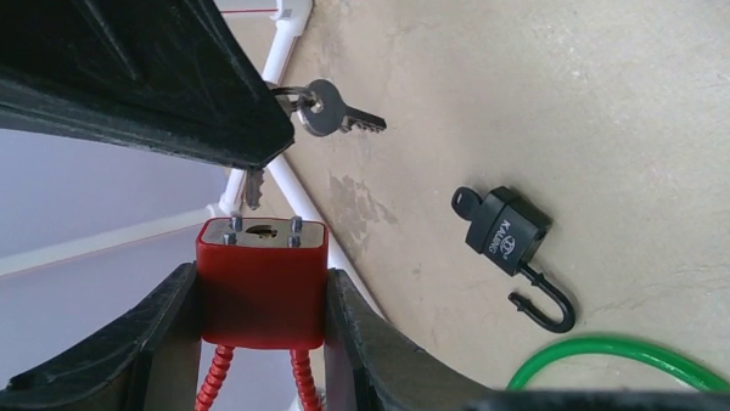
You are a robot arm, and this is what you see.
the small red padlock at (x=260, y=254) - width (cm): 3.1
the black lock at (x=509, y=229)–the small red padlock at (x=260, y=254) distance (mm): 321
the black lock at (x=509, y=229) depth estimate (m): 0.397
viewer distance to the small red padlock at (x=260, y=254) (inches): 5.0
